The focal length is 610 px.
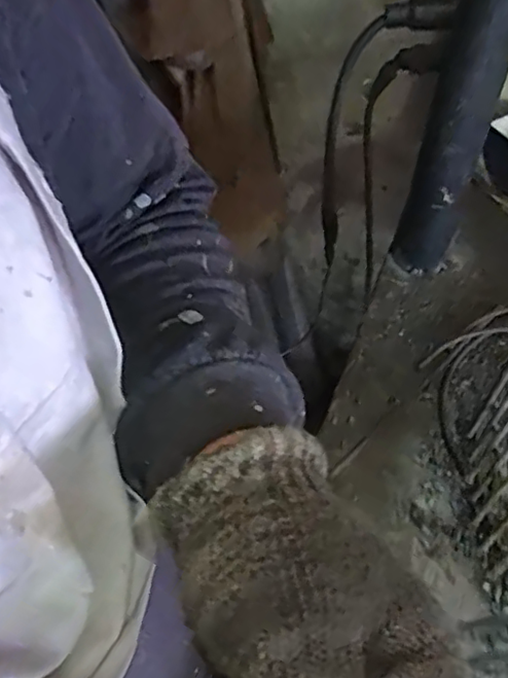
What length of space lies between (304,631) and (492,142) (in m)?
0.60

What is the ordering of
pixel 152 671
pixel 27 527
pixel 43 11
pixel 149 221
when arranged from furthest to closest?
1. pixel 149 221
2. pixel 152 671
3. pixel 43 11
4. pixel 27 527

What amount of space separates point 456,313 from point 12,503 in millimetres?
427

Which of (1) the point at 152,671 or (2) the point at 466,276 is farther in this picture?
(2) the point at 466,276

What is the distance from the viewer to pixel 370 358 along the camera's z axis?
1.639 feet

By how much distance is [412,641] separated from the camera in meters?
0.17

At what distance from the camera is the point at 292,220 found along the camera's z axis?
4.394ft

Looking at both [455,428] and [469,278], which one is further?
[469,278]

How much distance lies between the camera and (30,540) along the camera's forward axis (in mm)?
226

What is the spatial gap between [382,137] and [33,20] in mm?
984

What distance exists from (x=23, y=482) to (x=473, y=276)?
482 mm

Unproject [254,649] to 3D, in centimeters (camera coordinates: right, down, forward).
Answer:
(0.1, 8.3, 15.7)

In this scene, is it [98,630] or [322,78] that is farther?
[322,78]

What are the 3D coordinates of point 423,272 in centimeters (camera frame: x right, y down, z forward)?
(16.4, -6.3, 57.4)

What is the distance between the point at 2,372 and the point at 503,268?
20.12 inches

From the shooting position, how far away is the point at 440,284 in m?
0.57

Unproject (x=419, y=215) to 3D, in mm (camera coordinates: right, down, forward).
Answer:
(150, -109, 542)

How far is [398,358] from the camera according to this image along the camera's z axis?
498 millimetres

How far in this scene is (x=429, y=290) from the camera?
0.56 meters

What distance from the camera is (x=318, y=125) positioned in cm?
113.6

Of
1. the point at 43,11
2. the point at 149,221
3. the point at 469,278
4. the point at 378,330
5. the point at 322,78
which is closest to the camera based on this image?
the point at 43,11

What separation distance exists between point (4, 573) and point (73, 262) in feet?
0.35

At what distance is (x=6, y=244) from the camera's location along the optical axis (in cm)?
20.0
